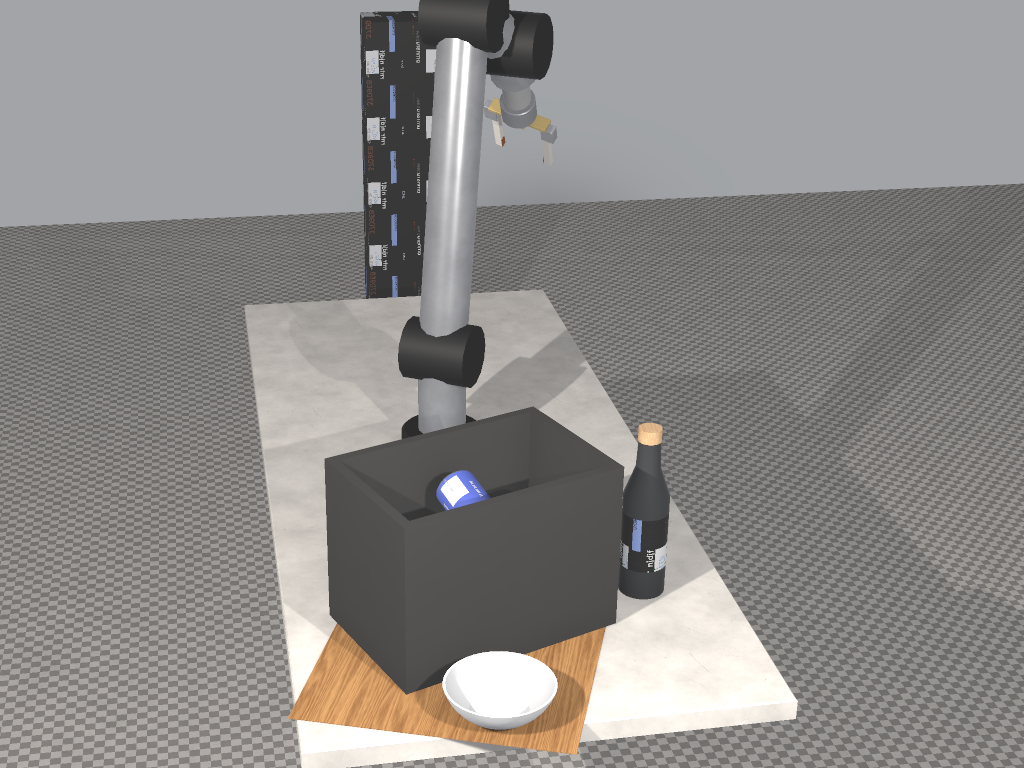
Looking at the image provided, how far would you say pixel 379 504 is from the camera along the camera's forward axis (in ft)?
5.882

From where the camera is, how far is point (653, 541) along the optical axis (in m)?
2.002

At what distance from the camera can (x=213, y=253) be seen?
595.3 cm

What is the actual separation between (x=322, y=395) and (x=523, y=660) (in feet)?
2.890

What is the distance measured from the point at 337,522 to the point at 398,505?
9.6cm

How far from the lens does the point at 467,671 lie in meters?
1.830

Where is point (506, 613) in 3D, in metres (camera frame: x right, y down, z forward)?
(-0.007, 0.272, 1.872)

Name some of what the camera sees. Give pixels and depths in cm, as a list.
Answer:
- bowl (499, 689): 183.4 cm

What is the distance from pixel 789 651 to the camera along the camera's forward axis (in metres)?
3.558

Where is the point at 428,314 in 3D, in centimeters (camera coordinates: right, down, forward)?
(-12.3, -10.2, 232.0)

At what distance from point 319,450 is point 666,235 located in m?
4.005

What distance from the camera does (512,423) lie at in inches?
79.49

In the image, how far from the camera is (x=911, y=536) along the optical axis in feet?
13.302

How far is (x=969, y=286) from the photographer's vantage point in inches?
227.49

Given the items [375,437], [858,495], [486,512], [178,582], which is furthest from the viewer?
[858,495]

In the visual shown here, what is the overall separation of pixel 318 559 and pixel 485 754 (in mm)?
1216

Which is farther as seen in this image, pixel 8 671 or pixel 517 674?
pixel 8 671

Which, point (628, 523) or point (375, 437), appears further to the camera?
point (375, 437)
